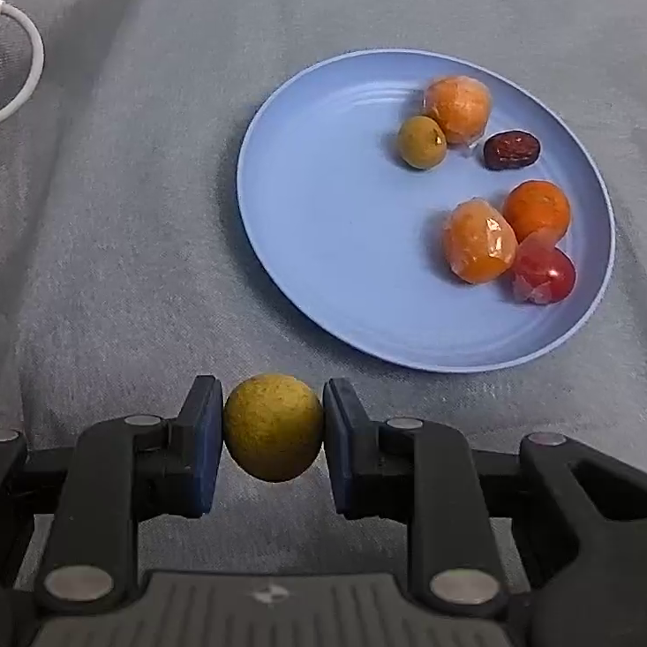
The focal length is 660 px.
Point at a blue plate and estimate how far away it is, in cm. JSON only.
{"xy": [340, 220], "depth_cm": 33.1}
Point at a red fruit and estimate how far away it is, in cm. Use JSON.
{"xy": [541, 271], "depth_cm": 30.0}
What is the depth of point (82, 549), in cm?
6.6
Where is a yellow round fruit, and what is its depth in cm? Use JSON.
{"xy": [418, 139], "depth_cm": 34.1}
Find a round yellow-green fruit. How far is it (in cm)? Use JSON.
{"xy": [272, 418], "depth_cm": 12.8}
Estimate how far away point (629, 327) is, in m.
0.31
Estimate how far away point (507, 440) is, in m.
0.27
